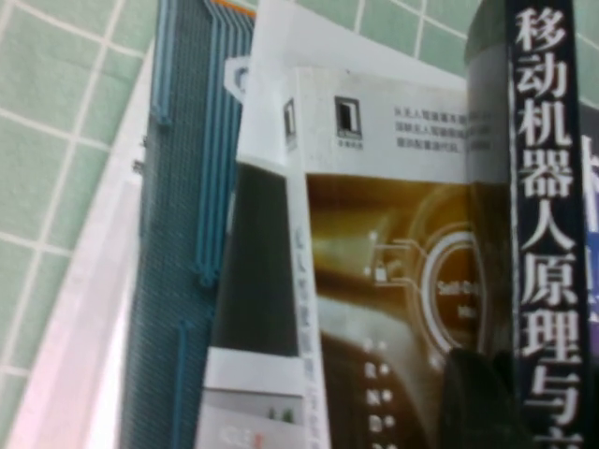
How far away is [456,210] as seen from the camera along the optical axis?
16.1cm

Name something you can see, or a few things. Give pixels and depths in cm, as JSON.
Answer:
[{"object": "gold-brown cover book", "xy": [393, 299], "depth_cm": 15.3}]

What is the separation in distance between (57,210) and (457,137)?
0.175m

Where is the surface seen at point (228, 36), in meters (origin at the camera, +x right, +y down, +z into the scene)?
(-0.021, -0.065, 0.189)

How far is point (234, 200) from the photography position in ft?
0.571

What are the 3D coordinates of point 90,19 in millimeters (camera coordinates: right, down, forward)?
(-100, -105, 282)

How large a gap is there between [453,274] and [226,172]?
74 millimetres

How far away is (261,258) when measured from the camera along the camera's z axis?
0.170 m

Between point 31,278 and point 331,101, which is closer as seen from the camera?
point 331,101

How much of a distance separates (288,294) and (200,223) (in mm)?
34

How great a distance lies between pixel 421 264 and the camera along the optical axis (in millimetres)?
156

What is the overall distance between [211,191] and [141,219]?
0.023 meters

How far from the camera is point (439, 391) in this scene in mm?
147

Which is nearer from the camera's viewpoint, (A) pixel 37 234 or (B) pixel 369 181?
(B) pixel 369 181

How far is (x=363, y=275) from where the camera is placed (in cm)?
15.6

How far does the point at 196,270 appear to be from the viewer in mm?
165

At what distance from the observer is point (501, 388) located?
9.5 centimetres

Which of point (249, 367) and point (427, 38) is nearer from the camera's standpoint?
point (249, 367)
